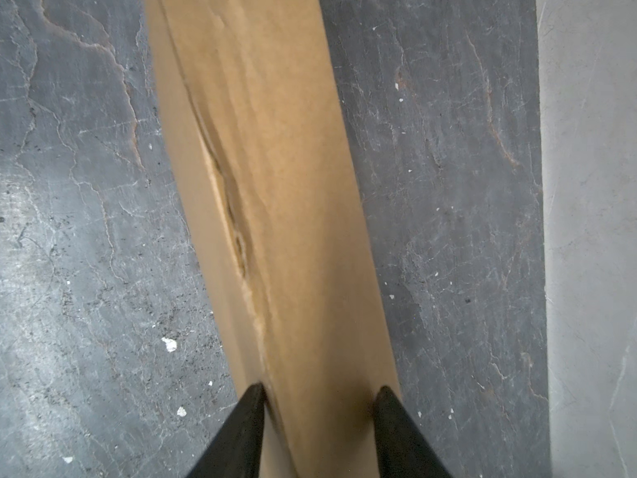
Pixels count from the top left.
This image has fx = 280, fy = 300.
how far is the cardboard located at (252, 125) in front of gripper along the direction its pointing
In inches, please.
0.8 in from the fingertips.
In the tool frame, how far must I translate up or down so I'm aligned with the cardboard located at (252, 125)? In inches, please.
Go 3.1 in up.
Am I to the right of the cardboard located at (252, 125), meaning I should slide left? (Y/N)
Y
